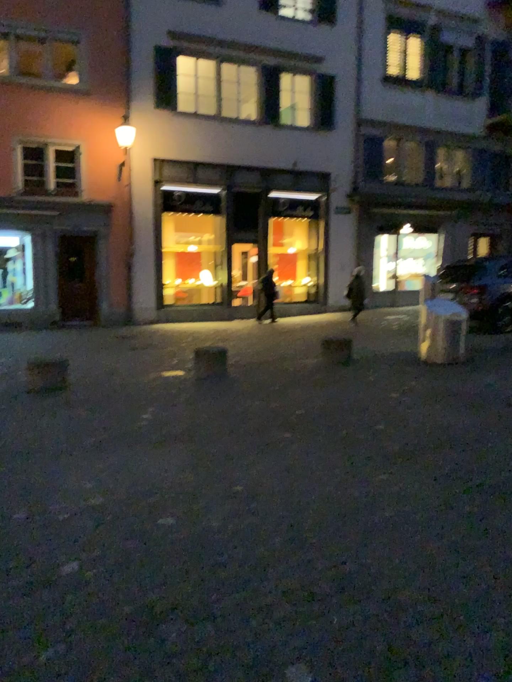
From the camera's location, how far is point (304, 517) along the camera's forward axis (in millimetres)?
3119

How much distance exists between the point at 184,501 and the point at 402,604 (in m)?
1.54

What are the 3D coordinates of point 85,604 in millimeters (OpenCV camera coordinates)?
(-691, 1107, 2303)

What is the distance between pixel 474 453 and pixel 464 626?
223 centimetres

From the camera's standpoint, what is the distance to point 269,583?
7.95 ft

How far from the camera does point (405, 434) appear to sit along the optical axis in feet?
15.6

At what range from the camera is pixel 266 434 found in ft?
15.9

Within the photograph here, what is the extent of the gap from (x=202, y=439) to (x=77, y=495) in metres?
1.38

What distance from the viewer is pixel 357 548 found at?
2.73 metres

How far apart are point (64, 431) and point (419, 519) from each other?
10.5 ft

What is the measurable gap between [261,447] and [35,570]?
2.17 meters

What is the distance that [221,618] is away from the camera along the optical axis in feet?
7.14

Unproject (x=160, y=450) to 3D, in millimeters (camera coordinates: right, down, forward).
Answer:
(-749, 922, 4457)

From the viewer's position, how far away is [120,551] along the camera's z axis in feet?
9.06

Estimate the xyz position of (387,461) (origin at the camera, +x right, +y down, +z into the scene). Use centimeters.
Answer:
(95, 92, 409)

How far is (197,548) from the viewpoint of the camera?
109 inches

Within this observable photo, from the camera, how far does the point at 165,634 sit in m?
2.08
